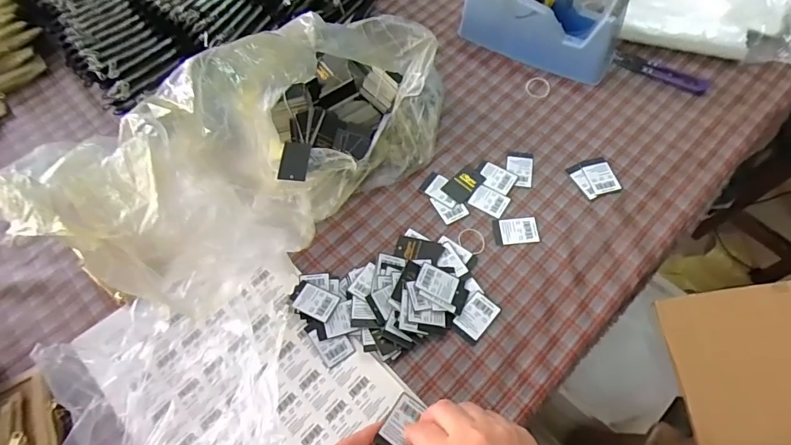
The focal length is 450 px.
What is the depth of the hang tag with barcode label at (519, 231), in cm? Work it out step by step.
Opposite edges: (494, 233), (538, 229)
Physical span ≈ 4.9 cm
Span in pixels = √((538 - 494)² + (233 - 229)²) = 44 px
Distance = focal length × physical span / span in pixels = 450 × 4.9 / 44 = 50.1 cm
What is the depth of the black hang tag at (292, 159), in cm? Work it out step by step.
Opposite edges: (298, 142), (290, 180)
Physical span ≈ 4.5 cm
Span in pixels = √((298 - 290)² + (180 - 142)²) = 39 px
Distance = focal length × physical span / span in pixels = 450 × 4.5 / 39 = 51.9 cm
